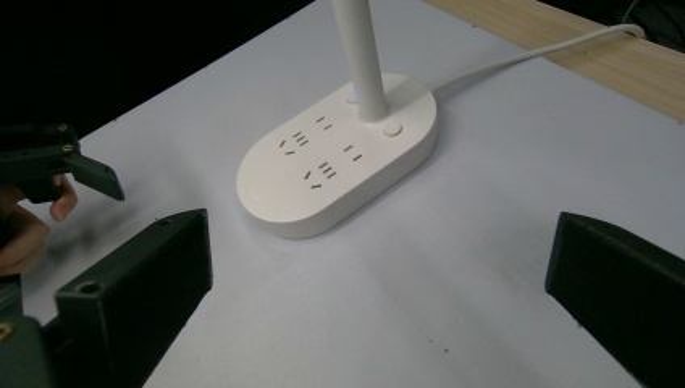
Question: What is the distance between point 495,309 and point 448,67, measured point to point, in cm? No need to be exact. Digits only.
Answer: 24

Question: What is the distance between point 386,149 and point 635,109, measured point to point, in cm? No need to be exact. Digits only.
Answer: 20

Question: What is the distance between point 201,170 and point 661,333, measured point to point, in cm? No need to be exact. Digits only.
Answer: 35

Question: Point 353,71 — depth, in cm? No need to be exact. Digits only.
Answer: 25

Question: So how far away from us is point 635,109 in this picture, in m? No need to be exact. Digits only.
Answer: 0.27

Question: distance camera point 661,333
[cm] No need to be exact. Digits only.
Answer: 6

